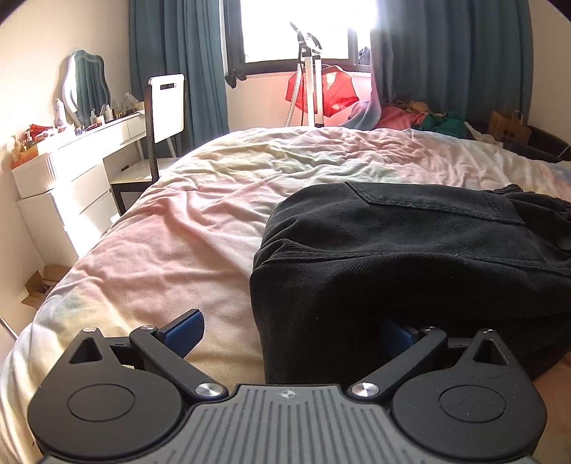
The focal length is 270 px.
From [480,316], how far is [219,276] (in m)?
0.206

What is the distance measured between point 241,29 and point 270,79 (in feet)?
1.647

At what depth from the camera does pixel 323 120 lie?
4.660 feet

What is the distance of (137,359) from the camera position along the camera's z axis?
0.081 metres

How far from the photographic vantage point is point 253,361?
0.168 m

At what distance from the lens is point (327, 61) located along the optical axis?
153.2cm

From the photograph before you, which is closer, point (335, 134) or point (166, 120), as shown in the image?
point (335, 134)

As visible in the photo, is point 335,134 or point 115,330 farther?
point 335,134

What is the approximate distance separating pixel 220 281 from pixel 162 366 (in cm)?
16.2

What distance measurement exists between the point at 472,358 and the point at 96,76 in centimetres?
202.9

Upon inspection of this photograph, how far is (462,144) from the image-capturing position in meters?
0.678

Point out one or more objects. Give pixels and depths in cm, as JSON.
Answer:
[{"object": "bed", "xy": [200, 228], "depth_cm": 29.4}]

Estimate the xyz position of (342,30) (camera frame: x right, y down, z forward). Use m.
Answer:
(0.382, -1.559, 1.388)

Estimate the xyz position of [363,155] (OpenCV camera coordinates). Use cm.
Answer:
(18.7, -23.4, 61.3)

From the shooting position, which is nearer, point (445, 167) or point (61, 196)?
point (445, 167)

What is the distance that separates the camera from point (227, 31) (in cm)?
142.8

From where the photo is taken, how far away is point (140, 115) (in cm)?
123.4

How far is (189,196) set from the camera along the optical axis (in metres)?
0.402
